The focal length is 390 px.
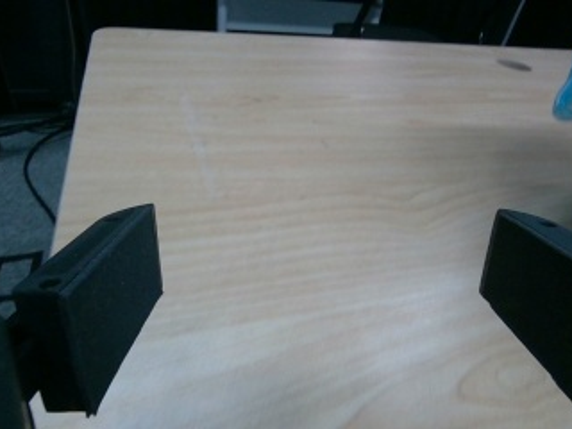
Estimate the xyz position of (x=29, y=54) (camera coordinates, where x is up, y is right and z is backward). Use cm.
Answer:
(51.2, -82.1, -123.3)

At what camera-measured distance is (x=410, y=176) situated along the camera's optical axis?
0.28 metres

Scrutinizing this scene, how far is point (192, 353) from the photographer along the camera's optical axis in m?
0.15

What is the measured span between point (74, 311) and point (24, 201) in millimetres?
1241

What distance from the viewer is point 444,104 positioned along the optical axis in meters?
0.39

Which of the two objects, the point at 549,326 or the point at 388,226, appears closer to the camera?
the point at 549,326

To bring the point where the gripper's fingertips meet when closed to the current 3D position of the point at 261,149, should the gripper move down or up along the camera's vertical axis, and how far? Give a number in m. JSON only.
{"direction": "up", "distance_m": 0.055}

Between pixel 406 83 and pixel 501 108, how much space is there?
0.10 m

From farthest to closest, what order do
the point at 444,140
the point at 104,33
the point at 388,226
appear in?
the point at 104,33
the point at 444,140
the point at 388,226

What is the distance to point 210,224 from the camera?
0.21 meters

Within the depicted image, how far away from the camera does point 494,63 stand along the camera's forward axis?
1.775ft

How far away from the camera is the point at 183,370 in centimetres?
14.7

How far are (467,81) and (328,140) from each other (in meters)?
0.26

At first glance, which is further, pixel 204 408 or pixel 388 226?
pixel 388 226

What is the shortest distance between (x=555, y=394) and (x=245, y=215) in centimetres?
16.5

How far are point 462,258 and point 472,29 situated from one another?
1702 mm

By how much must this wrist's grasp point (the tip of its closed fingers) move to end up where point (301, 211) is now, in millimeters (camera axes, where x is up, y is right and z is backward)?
(9, -1, -117)

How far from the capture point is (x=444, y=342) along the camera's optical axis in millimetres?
171

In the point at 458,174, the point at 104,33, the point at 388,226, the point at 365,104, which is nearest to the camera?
the point at 388,226

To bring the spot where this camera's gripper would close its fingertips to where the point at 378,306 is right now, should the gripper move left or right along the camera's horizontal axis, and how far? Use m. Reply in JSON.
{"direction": "right", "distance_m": 0.034}

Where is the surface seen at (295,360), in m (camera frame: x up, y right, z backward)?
(-0.059, 0.004, -0.157)

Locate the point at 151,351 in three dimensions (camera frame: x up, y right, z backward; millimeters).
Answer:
(-54, -53, -152)

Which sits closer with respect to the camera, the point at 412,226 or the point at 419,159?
the point at 412,226

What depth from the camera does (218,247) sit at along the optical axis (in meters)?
0.20

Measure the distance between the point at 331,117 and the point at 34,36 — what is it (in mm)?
1293

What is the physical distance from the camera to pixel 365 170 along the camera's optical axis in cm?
27.5

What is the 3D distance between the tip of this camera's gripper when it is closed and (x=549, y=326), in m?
0.06
